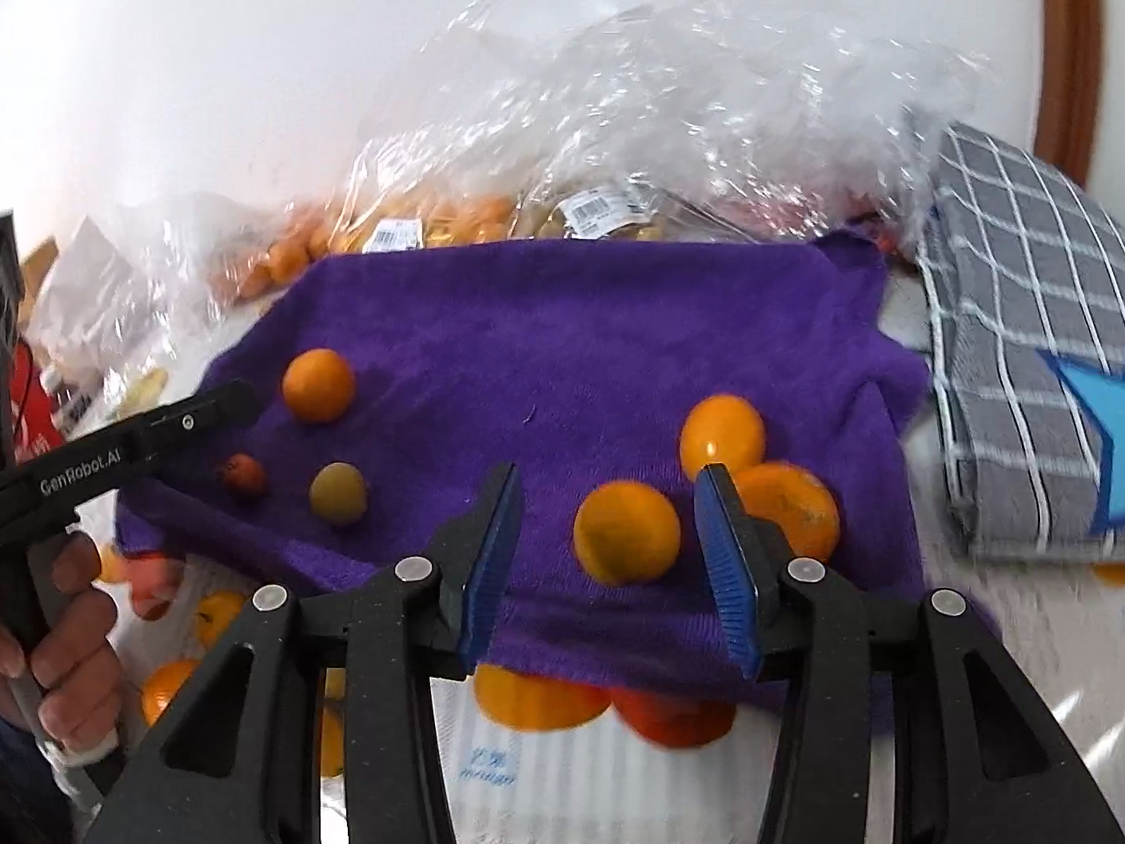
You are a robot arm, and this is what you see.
[request] If this photo were printed on thin paper and viewed through the back against a light, would the yellow-green fruit at pixel 337,492 appear to the left or right of the orange at pixel 628,532? Return JSON.
[reply] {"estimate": "right"}
[request] If a zoomed-in crop is centered on the orange at pixel 628,532 and I want it on the yellow-green fruit at pixel 337,492 instead, which way do I slide the crop, right or left? Return JSON.
[reply] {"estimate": "left"}
[request] If the small red fruit at pixel 244,474 slid sideways at a constant speed, which way, left or right, would get it out of the photo sooner? Return JSON.
[reply] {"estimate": "left"}
